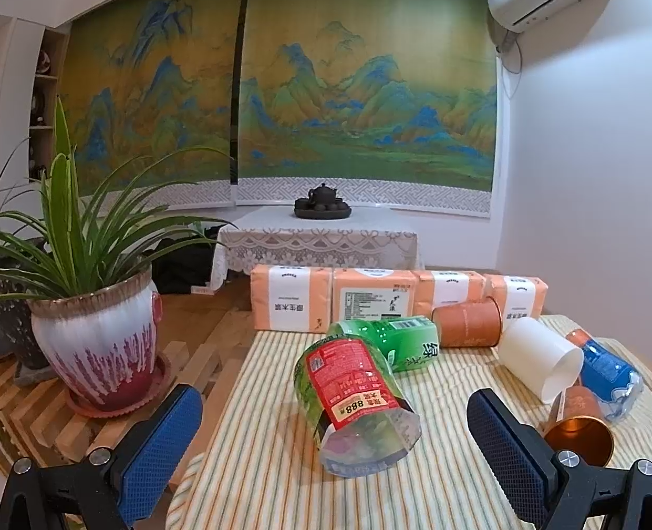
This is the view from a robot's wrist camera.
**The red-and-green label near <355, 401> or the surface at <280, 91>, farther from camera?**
the surface at <280, 91>

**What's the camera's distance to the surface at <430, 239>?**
1.8 metres

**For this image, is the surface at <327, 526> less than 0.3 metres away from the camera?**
yes

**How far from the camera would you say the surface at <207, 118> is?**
1.7 metres

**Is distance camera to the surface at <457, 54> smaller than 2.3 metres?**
yes

